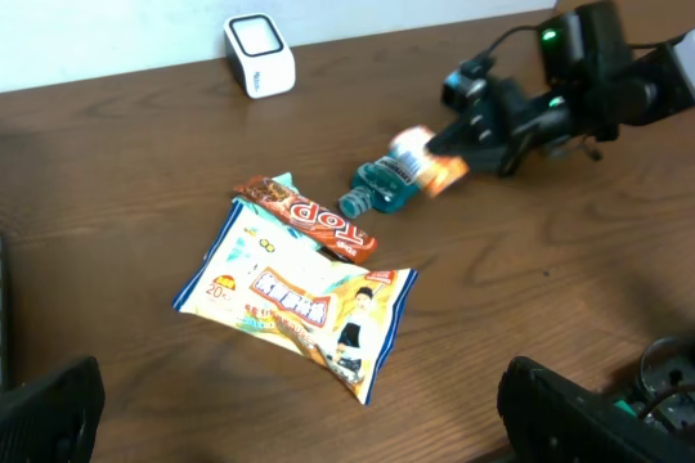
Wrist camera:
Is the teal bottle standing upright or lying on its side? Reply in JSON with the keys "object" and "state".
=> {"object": "teal bottle", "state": "lying on its side"}
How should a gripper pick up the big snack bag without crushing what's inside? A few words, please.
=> Gently, by its sealed edge
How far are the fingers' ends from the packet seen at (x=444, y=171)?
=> Approximately 15.4 inches.
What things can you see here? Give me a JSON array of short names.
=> ["wooden table", "large snack bag", "red-brown Top wrapper", "teal bottle", "orange and white container", "white device with a dark square face", "black robot gripper"]
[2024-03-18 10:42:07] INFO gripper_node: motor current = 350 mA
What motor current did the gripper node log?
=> The gripper node logged a motor current of 350 mA.
